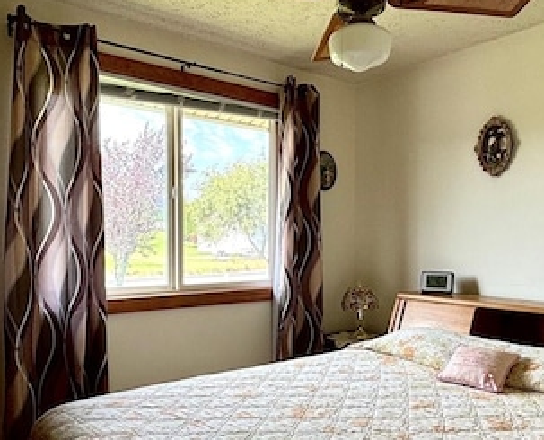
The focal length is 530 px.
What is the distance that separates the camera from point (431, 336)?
2637mm

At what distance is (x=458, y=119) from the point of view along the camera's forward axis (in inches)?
134

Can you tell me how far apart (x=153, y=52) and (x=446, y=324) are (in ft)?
7.52

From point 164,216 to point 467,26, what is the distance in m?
2.10

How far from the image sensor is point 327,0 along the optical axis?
9.03ft

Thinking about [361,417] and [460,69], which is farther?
[460,69]

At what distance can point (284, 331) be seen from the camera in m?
3.47

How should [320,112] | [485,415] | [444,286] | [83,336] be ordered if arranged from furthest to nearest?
[320,112] → [444,286] → [83,336] → [485,415]

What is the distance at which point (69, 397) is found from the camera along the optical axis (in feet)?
8.88

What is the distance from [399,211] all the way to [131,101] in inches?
75.7

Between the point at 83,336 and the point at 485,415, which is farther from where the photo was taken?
the point at 83,336

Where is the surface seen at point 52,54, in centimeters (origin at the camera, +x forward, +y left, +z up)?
(275, 104, 79)

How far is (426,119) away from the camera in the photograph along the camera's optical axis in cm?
362

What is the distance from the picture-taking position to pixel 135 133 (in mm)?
3241

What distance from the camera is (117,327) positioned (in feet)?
9.96

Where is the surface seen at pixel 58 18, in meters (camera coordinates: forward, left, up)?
(2.92, 1.08, 1.02)

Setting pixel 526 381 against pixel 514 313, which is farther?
pixel 514 313

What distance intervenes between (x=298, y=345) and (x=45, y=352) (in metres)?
1.54

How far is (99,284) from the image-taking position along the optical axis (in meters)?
2.80

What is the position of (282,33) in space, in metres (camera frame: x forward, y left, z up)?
(3.22, -0.08, 1.09)

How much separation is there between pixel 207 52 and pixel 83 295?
165 centimetres

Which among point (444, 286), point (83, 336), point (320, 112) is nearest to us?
point (83, 336)

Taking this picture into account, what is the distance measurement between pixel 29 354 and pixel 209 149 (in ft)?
5.25
